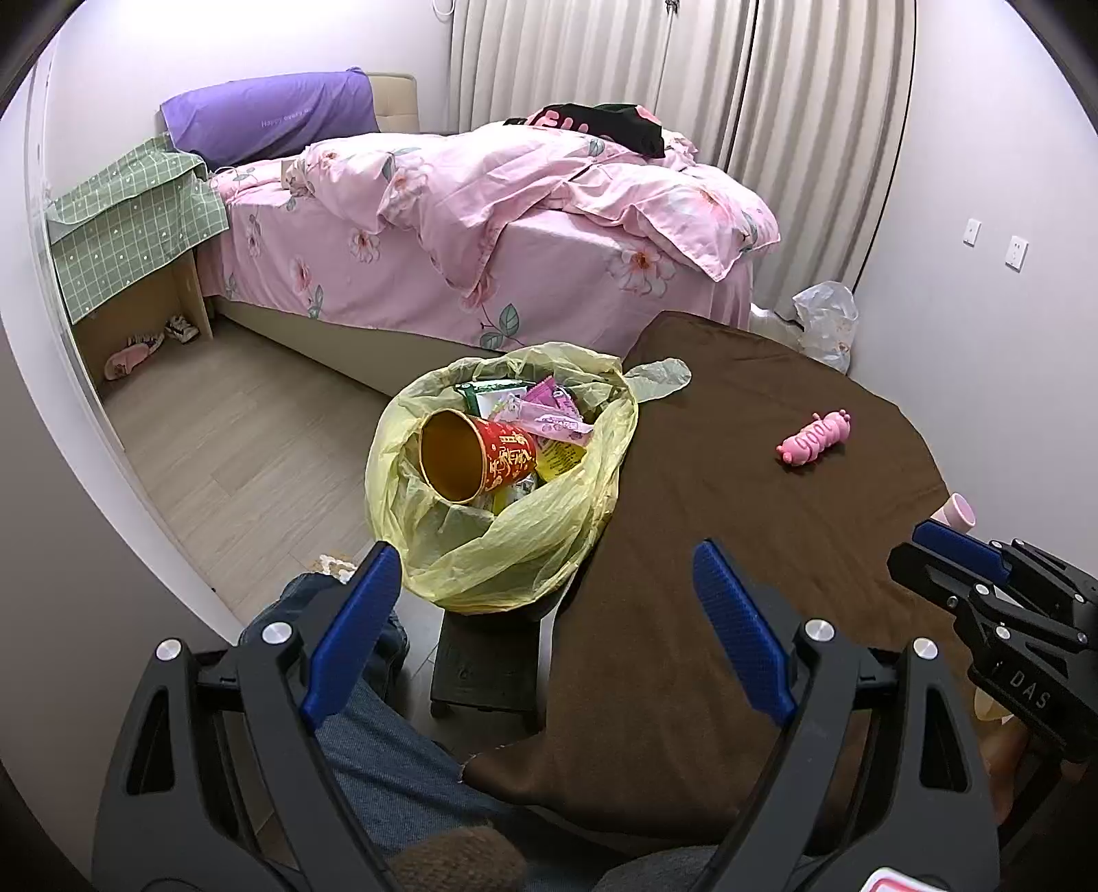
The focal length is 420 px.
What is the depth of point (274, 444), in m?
0.958
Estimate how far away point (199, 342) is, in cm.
125.8
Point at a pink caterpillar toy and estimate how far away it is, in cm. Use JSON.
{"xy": [802, 447], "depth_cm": 36.5}
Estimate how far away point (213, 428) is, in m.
0.962
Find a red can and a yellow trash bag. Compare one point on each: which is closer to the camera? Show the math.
Red can: at (459, 453), depth ≈ 33.7 cm
Yellow trash bag: at (466, 558), depth ≈ 28.4 cm
Compare the depths: 28.4 < 33.7
Answer: yellow trash bag
